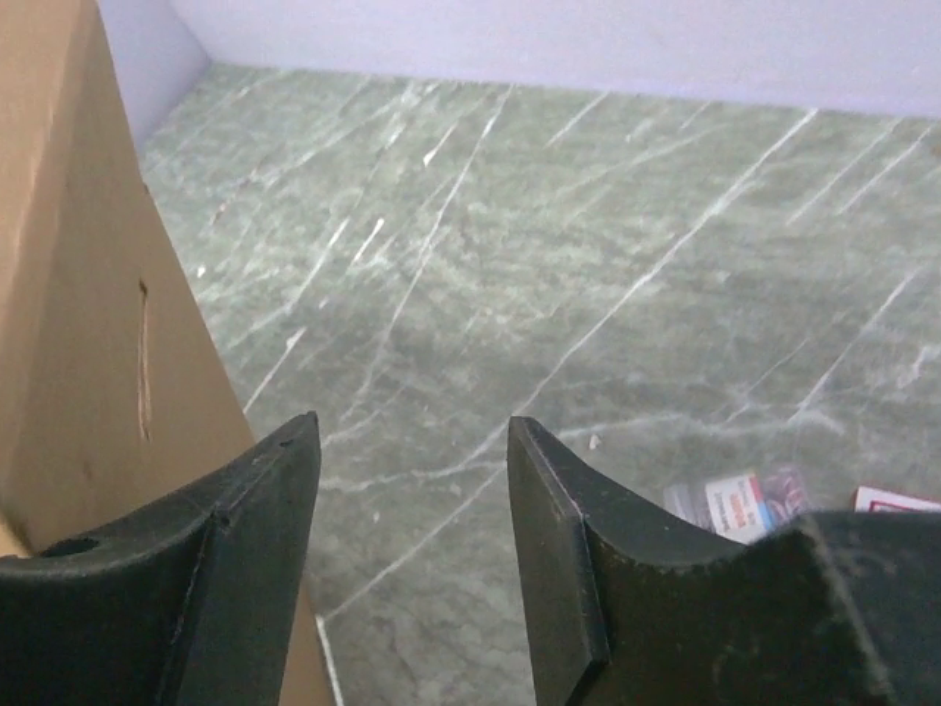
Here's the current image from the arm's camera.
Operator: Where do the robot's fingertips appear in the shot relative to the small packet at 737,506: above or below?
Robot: above
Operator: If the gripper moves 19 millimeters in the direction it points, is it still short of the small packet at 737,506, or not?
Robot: yes
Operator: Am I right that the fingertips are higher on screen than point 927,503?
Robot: yes
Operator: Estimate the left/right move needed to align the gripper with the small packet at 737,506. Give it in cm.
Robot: right: 12.5
